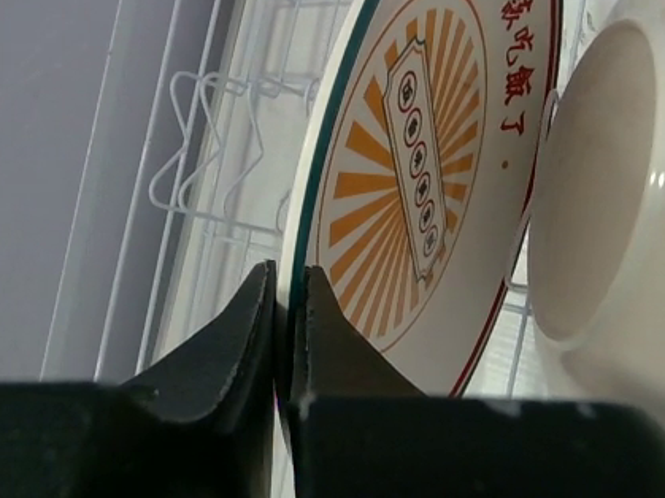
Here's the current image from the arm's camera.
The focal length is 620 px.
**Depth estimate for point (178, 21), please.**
~46.3 centimeters

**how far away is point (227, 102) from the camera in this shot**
~45.9 centimeters

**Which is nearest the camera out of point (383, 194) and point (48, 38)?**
Point (383, 194)

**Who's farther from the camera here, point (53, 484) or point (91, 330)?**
Point (91, 330)

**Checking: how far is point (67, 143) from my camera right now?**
~41.8 centimeters

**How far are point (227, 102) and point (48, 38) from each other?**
~13.0 centimeters

